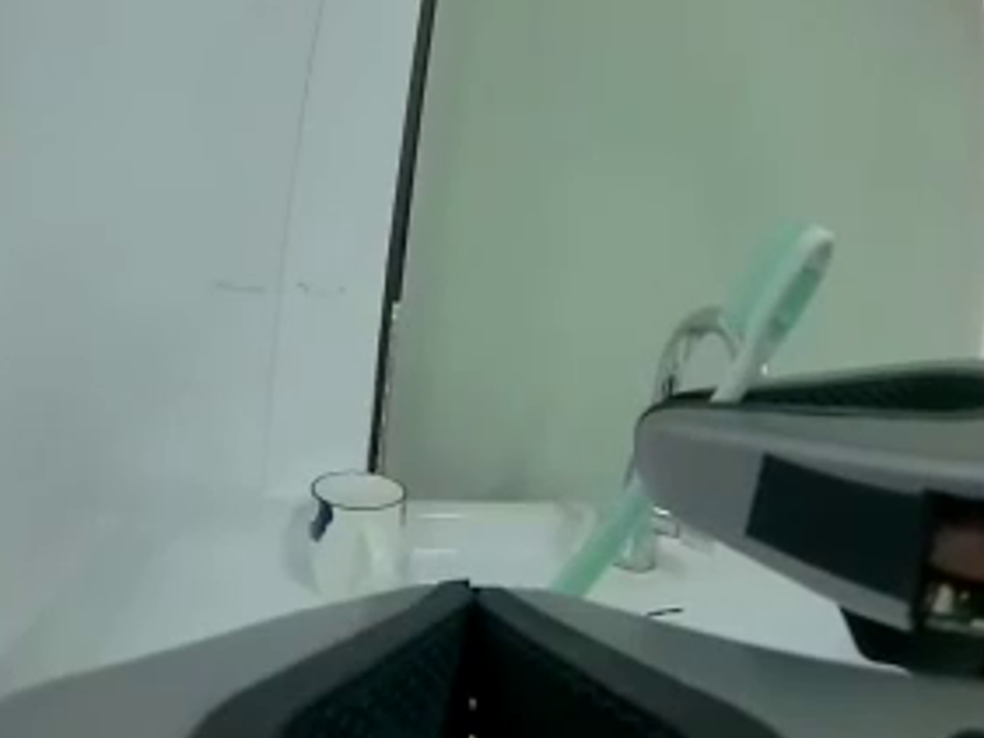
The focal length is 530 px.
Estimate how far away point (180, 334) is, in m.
0.443
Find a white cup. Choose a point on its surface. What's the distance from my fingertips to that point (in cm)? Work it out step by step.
Where the fingertips would meet: at (503, 570), depth ≈ 11.0 cm
White cup: at (351, 505), depth ≈ 38.2 cm
Ahead = object depth - fingertip depth = 38.2 - 11.0 = 27.2 cm
Right of the fingertips ≈ -9.5 cm
Down from the fingertips ≈ 8.0 cm
Total distance = √(ahead² + right² + down²) = √(27.2² + (-9.5)² + 8.0²) = 29.9 cm
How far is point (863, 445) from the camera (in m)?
0.078
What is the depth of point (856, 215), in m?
0.850
